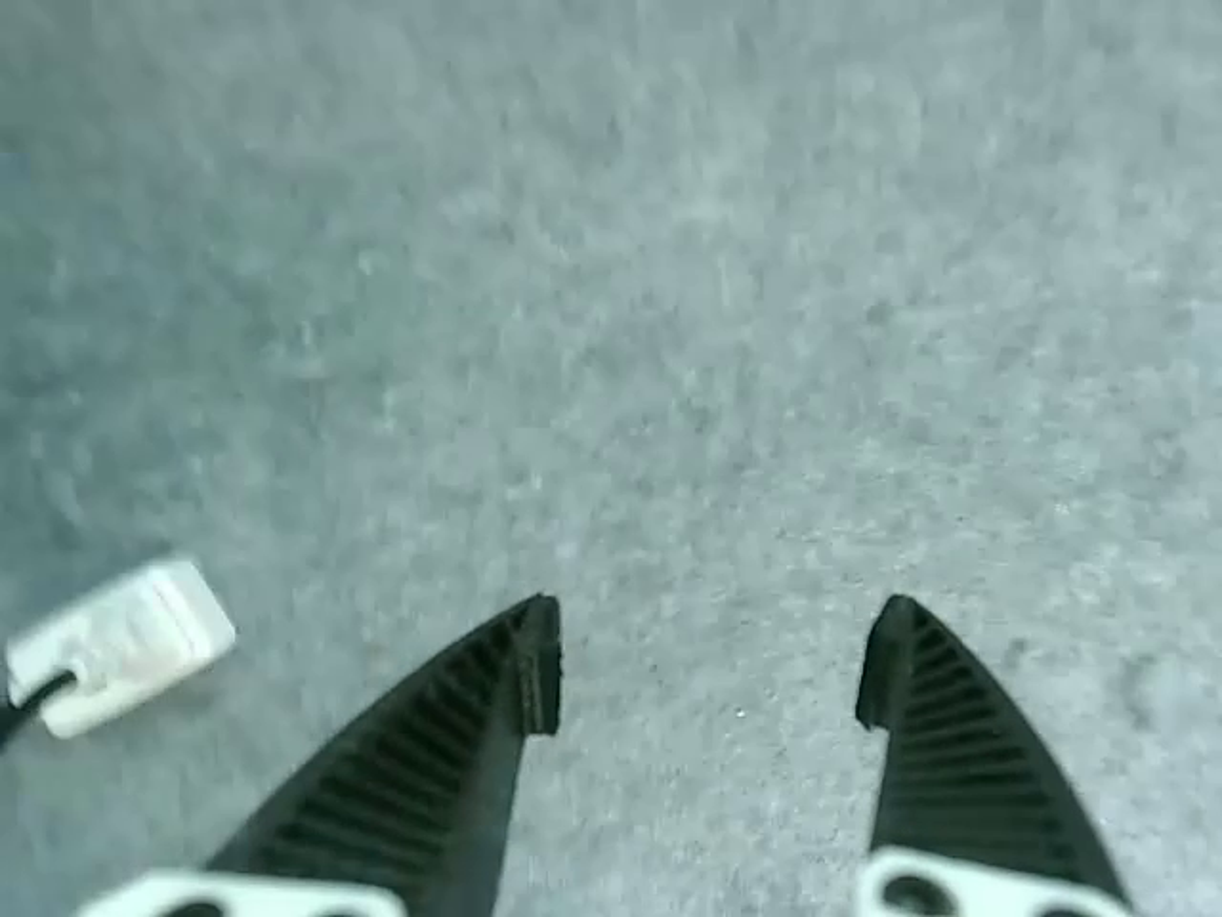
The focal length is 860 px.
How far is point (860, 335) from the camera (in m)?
0.25
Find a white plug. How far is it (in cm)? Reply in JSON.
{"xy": [155, 625], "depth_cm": 23.0}
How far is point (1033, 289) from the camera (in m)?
0.25
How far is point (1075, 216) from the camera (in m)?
0.25
